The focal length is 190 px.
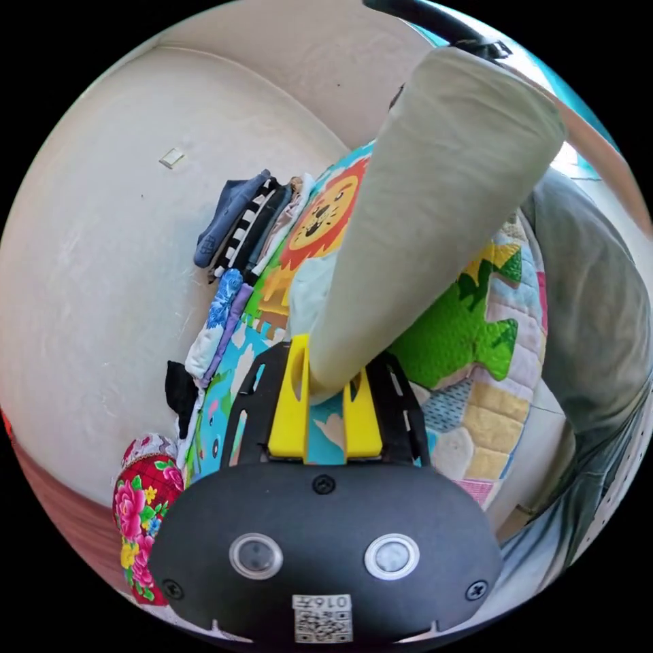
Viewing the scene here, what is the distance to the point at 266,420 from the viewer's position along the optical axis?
0.069 meters

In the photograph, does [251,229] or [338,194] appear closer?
[338,194]

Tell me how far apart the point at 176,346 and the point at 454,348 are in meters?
1.186

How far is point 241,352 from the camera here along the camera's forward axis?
0.517 metres

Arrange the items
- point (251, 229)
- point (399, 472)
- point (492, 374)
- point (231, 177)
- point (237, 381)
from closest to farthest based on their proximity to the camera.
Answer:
point (399, 472), point (492, 374), point (237, 381), point (251, 229), point (231, 177)

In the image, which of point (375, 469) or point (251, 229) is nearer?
point (375, 469)

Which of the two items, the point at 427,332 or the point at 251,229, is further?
the point at 251,229

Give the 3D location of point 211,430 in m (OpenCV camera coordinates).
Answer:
(-0.356, 0.302, 0.477)

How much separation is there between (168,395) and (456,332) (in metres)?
1.246

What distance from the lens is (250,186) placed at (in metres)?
0.561

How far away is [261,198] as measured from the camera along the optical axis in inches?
23.57

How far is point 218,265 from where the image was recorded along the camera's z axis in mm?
628

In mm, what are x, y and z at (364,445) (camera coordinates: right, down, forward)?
(13, 41, 61)

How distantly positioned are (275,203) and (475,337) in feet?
2.598

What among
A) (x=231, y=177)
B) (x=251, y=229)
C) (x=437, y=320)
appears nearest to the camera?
(x=437, y=320)

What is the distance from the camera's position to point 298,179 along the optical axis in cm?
67.8

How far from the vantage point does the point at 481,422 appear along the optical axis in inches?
4.59

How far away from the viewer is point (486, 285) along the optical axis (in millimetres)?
140

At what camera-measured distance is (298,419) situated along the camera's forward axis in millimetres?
70

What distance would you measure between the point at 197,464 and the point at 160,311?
0.777 m

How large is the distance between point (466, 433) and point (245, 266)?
77.9cm

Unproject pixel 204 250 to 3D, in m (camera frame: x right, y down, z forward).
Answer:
(-0.461, -0.303, 0.590)

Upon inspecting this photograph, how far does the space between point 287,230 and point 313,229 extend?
0.291m
